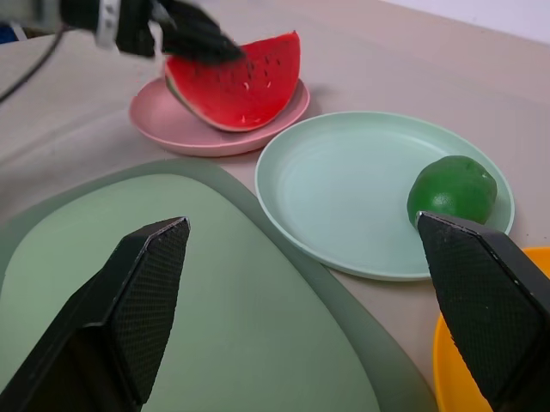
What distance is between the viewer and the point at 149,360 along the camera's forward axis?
2.81 inches

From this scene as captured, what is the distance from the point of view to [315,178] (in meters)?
0.291

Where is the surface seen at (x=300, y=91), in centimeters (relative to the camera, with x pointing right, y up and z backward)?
(3.3, 12.6, -37.4)

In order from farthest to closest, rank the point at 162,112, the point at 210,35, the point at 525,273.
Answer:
the point at 162,112 → the point at 210,35 → the point at 525,273

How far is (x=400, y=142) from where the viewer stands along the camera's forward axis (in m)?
0.320

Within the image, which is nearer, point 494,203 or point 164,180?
point 494,203

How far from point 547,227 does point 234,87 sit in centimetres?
28.1

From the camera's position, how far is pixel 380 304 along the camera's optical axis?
20.8 centimetres

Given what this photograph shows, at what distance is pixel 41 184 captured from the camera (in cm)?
30.7

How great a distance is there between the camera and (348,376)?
0.587 ft

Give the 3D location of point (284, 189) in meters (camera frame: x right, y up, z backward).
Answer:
(0.011, 0.014, -0.282)

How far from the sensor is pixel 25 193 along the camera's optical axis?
300 mm

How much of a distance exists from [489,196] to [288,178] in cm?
14.8

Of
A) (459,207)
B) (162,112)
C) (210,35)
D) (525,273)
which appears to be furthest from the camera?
(162,112)

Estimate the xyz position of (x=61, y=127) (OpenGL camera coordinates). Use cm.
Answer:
(-23.6, 8.9, -37.9)

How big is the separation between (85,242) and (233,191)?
11.9 cm

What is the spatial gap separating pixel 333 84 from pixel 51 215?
1.101ft

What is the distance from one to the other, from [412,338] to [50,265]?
24.4cm

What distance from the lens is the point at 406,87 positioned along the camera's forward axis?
1.344 feet

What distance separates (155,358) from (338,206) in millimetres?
212

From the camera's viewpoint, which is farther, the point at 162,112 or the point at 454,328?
the point at 162,112

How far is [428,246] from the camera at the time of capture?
0.315 ft

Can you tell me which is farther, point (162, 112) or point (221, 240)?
point (162, 112)
